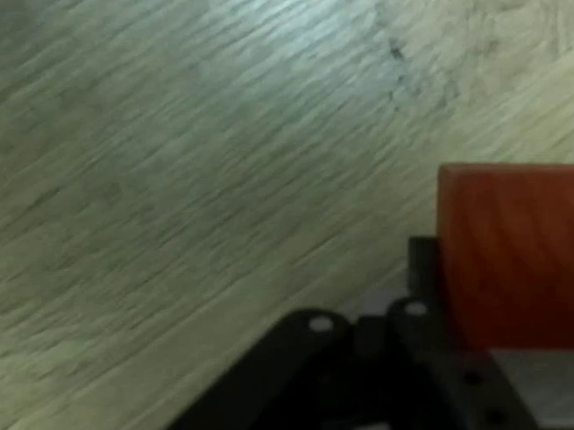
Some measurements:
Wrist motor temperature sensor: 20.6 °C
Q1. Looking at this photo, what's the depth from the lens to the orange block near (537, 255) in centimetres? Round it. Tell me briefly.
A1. 13 cm from the camera.

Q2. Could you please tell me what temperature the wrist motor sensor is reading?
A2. The wrist motor temperature sensor is reading 20.6 °C.

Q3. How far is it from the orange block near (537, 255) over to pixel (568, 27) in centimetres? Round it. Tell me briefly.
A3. 7 cm

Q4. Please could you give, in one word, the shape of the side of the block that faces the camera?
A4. Rectangular

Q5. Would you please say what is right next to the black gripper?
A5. A red block is right next to the black gripper.

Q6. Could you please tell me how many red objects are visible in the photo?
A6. There is one red object visible.

